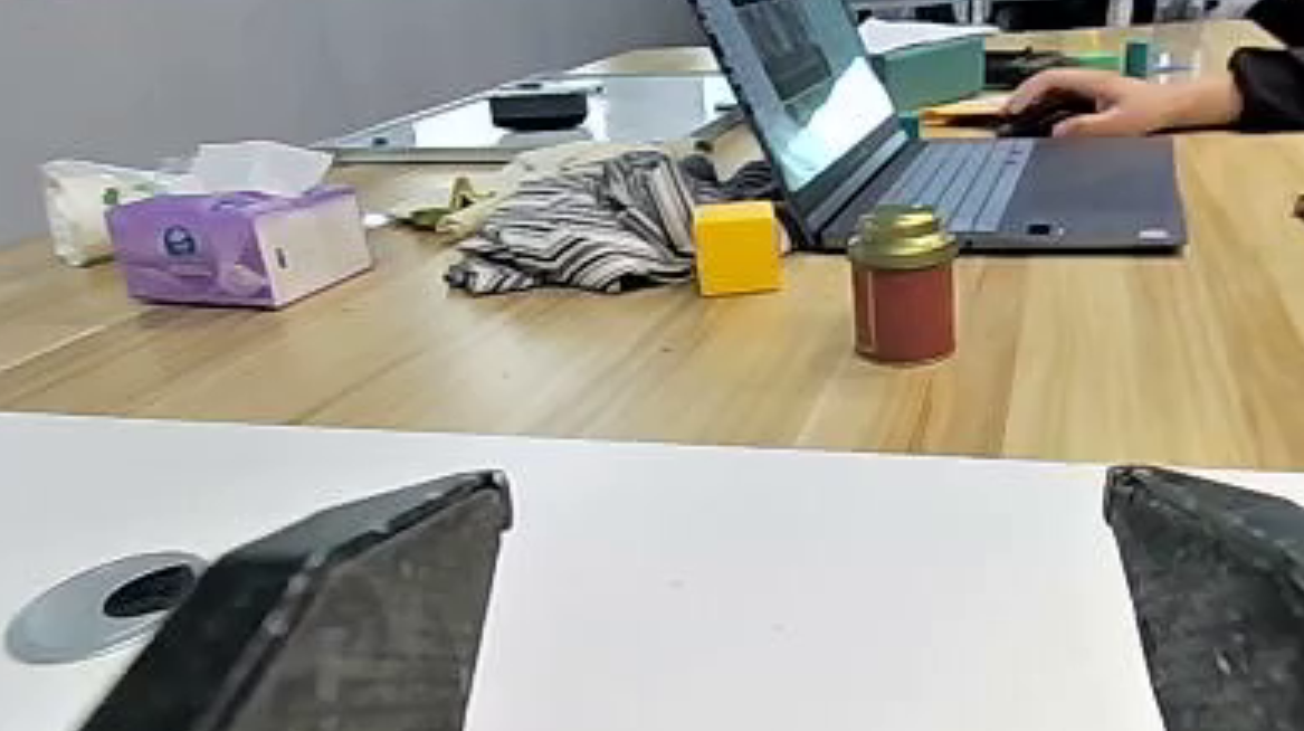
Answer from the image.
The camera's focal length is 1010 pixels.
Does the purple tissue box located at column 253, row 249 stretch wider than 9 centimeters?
no
